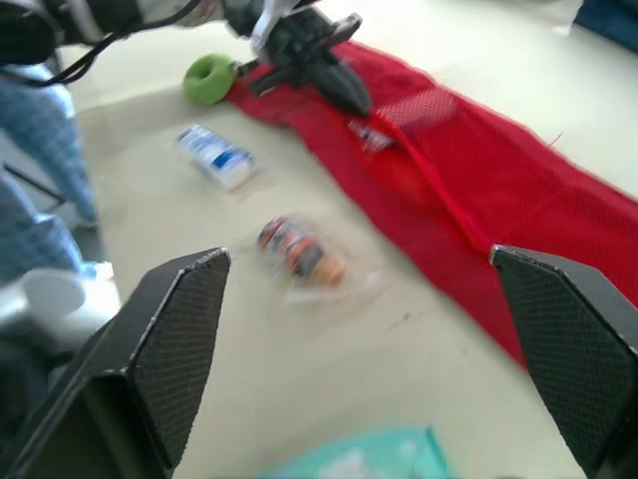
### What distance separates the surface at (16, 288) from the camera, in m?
0.375m

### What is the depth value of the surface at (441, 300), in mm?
252mm

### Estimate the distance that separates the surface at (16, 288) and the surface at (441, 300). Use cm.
39.2cm

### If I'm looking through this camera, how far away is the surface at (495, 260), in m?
0.101m

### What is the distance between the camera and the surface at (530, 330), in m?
0.085m

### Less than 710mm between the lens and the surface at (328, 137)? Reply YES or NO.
YES

